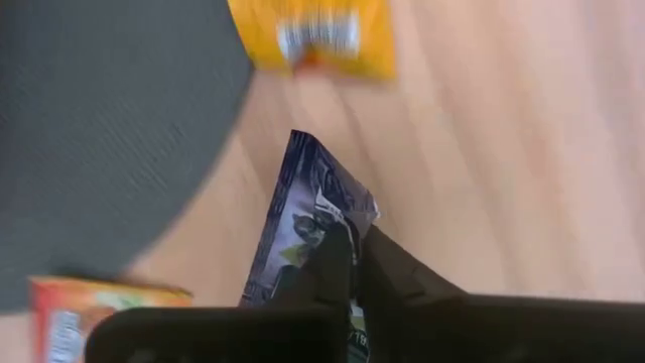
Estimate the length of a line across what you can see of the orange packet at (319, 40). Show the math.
True size ≈ 6.1 cm
Edge pixels: (242, 40), (393, 40)
Size in pixels = 393 - 242 = 151 px
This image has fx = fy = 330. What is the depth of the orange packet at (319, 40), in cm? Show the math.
Distance from the camera = focal length * true size / size in pixels = 330 * 6.1 / 151 = 13.3 cm
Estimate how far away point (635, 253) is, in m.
0.132
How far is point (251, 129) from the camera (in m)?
0.147
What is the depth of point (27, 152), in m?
0.163
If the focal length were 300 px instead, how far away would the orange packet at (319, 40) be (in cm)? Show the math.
Distance from the camera = focal length * true size / size in pixels = 300 * 6.1 / 151 = 12.1 cm
